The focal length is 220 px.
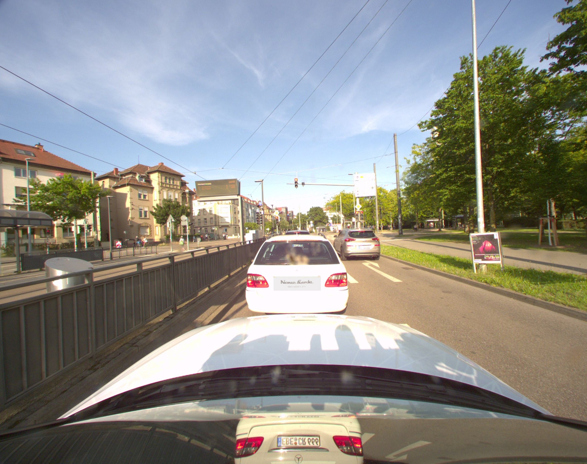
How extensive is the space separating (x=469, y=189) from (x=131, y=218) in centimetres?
5346

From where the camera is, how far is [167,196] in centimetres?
4885

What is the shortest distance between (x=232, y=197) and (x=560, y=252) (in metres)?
13.1

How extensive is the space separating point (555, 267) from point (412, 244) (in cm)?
987

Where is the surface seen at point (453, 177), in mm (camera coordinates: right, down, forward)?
(10620, -3605, 14936)

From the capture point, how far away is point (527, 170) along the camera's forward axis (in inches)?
496

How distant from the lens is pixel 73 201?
28367 millimetres

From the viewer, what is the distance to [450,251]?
1104 centimetres

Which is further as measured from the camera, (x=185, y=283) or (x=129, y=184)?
(x=129, y=184)

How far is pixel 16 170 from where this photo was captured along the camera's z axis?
1296 inches

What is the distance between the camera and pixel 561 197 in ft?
39.8

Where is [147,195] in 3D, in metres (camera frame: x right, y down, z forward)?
(-32.13, -7.46, 47.15)

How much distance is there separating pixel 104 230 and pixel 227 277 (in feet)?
180

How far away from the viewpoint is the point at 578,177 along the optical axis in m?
8.47

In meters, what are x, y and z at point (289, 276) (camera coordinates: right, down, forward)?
(-0.13, 0.69, 3.41)

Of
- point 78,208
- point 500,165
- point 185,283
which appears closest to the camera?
point 185,283

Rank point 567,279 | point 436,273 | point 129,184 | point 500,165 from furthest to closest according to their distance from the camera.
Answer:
point 129,184 > point 500,165 > point 436,273 > point 567,279

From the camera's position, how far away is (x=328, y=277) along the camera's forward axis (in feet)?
11.3

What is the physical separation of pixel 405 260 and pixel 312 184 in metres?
11.4

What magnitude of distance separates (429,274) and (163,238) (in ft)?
172

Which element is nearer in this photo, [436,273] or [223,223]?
[436,273]

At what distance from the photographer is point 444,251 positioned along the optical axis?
11343 millimetres
